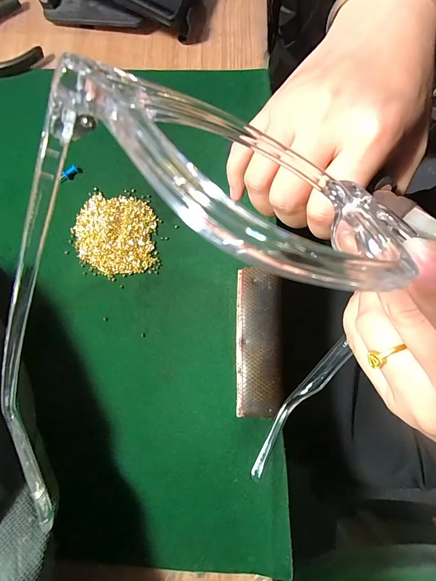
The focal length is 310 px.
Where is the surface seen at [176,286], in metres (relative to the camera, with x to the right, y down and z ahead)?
(-0.035, -0.003, 0.265)

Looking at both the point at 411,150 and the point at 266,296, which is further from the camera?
the point at 266,296

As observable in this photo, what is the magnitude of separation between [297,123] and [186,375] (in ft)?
0.62

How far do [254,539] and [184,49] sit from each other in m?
0.43

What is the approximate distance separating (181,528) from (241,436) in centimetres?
7.8

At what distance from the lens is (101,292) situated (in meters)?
0.27

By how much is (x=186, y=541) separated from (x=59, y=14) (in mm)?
486

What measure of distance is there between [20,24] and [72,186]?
197mm

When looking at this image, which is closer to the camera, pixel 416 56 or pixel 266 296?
pixel 416 56

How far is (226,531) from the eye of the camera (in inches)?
9.01

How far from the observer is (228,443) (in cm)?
24.1

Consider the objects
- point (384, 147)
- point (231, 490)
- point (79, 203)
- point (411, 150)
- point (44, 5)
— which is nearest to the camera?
point (384, 147)

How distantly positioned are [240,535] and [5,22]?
1.697 ft

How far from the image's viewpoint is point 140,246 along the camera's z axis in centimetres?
27.0

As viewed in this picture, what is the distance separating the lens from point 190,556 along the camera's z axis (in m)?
0.23

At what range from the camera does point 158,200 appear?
11.15 inches

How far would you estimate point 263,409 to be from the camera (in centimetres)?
24.3

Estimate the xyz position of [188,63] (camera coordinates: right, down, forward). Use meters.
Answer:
(-0.029, -0.223, 0.309)

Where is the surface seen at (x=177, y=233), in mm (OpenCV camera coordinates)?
(-36, -50, 278)

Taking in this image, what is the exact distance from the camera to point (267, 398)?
0.24 metres

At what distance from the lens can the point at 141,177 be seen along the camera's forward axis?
28.7cm

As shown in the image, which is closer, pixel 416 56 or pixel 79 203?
pixel 416 56

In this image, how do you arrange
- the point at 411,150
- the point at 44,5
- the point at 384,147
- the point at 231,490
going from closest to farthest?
1. the point at 384,147
2. the point at 411,150
3. the point at 231,490
4. the point at 44,5
